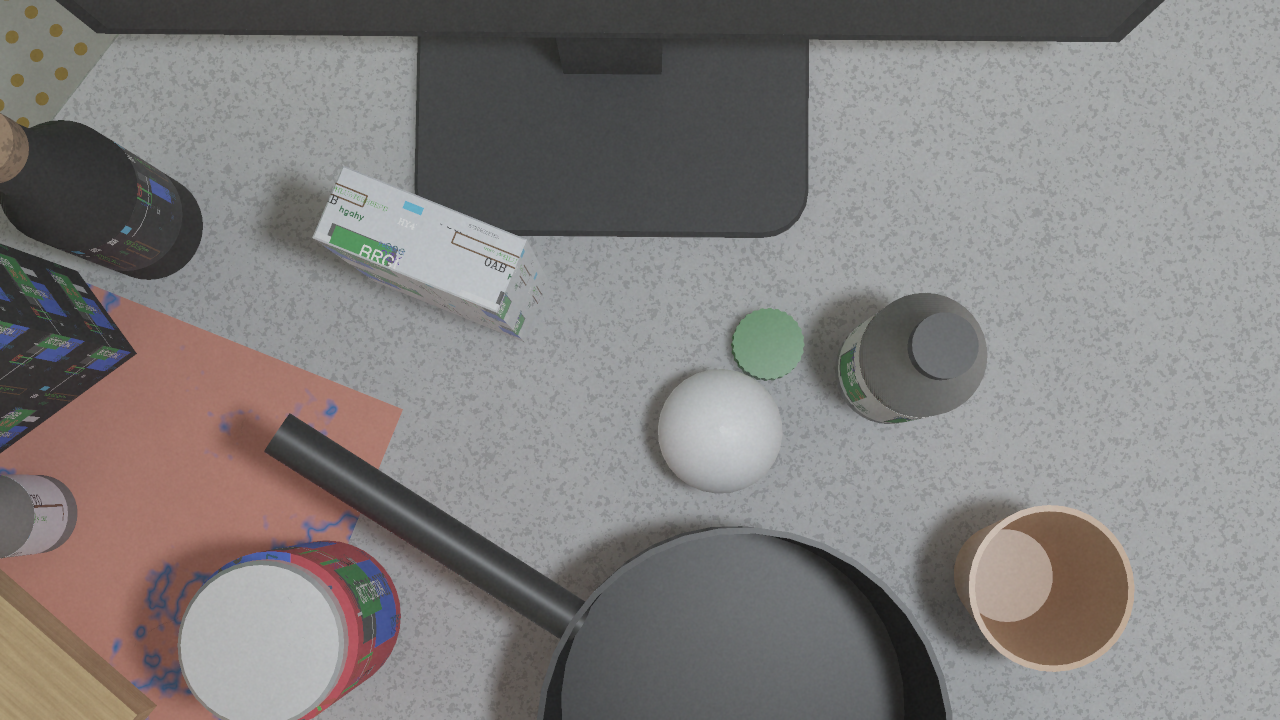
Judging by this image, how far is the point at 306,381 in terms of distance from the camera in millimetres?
892

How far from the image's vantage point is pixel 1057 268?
2.933 feet

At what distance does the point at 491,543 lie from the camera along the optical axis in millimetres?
770

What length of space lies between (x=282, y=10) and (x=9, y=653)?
1.232ft

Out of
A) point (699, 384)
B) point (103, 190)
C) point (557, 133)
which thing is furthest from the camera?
point (557, 133)

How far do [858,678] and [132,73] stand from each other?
530mm

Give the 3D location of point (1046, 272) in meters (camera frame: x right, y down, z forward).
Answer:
(0.228, -0.049, 0.894)

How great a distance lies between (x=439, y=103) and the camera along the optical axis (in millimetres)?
893

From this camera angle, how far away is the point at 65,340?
31.06 inches

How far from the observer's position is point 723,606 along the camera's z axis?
0.88 m

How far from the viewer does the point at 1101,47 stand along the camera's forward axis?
90.3cm

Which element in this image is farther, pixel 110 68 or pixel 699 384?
pixel 110 68

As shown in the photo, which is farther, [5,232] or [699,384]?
[5,232]

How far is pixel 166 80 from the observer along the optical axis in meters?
0.91

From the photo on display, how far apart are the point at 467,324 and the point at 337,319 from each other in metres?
0.07

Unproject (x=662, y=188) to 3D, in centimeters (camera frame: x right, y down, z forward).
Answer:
(1.3, -9.5, 88.9)

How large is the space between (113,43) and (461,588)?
367 mm
